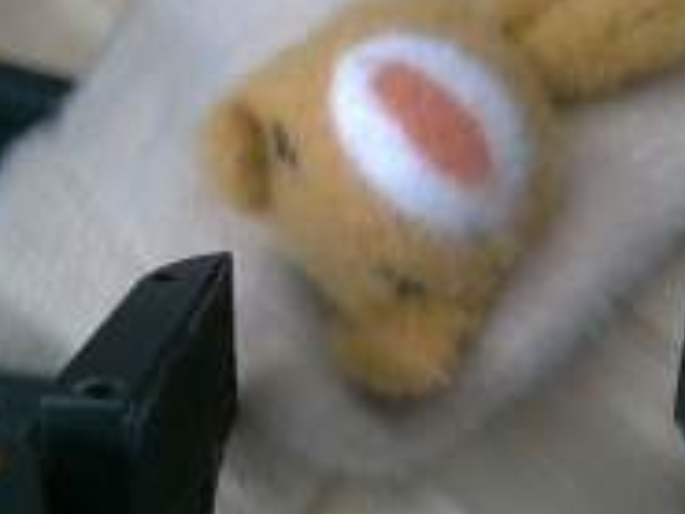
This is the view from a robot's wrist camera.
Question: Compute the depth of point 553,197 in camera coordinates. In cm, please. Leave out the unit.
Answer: 9.9

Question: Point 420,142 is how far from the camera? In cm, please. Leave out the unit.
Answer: 8.6

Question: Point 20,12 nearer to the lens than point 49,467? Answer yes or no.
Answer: No

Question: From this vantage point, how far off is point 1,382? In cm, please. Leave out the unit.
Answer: 9.3

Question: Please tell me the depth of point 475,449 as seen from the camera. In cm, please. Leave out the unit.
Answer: 12.2

